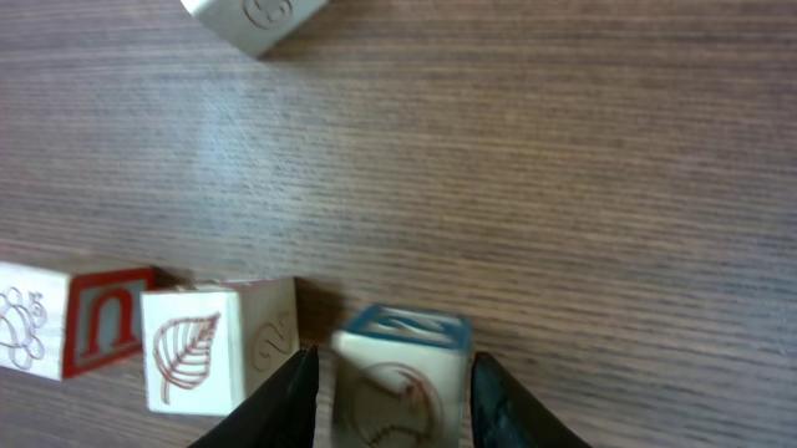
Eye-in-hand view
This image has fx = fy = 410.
Prompt: How far must the end effector travel sideways and vertically to aim directly at the pale cube at (402,347) in mm? Count right and up as positive.
Response: 2, 16

Prompt: Please tell me the depth of the pale cube at (402,347) as seen from the camera. In mm, please.
Response: 80

